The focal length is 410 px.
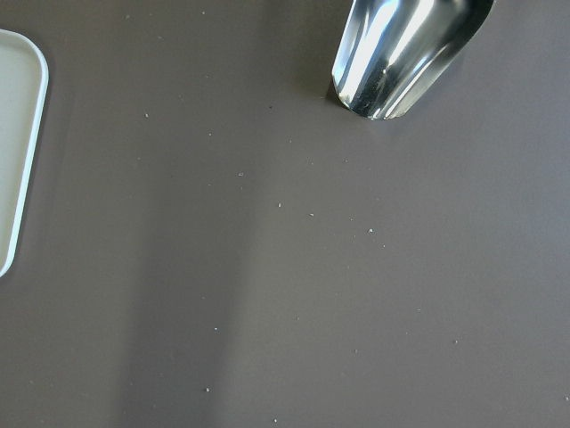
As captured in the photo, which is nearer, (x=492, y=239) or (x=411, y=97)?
(x=411, y=97)

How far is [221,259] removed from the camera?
35.8cm

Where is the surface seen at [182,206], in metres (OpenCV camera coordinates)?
(-0.090, -0.005, 0.357)

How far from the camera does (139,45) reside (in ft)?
1.15

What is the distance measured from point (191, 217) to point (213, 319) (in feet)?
0.30

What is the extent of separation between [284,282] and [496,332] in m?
0.19

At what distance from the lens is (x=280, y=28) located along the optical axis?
34.6 cm

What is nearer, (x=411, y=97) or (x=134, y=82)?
(x=411, y=97)

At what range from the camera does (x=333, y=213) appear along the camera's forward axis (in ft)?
1.16

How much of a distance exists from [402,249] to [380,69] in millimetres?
149

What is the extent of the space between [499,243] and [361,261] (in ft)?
0.39

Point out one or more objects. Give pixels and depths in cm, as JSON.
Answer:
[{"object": "metal scoop", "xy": [406, 53], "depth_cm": 32.1}]

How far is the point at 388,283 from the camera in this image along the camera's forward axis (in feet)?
1.16

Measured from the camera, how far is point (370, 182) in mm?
350

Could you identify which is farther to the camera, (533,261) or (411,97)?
(533,261)

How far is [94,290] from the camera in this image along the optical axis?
364mm

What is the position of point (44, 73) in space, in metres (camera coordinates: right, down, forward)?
(-0.203, -0.117, 0.346)

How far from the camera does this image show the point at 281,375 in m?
0.36
